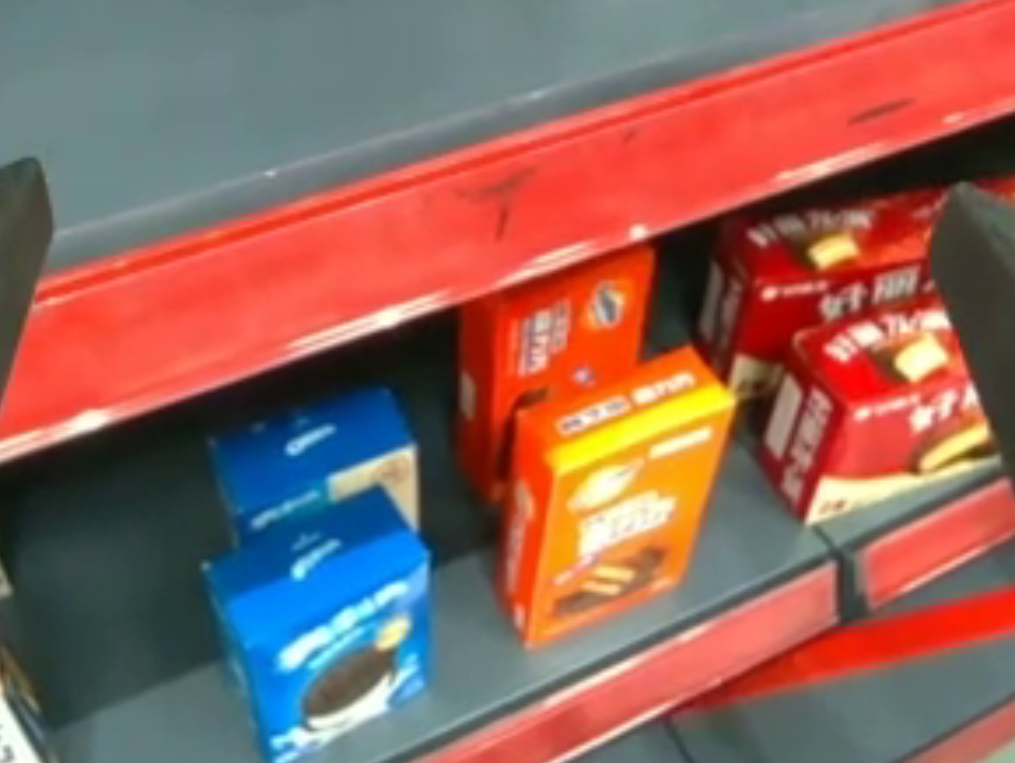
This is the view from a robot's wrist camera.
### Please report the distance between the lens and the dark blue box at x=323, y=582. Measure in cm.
53.3 centimeters

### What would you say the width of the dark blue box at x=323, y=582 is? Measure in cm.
9.6 centimeters

